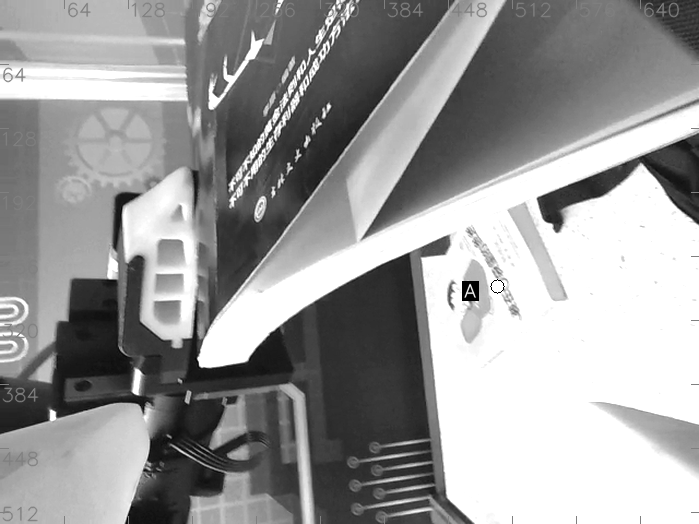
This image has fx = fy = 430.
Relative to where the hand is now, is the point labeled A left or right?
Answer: right
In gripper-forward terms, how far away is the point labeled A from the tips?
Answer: 12.4 in
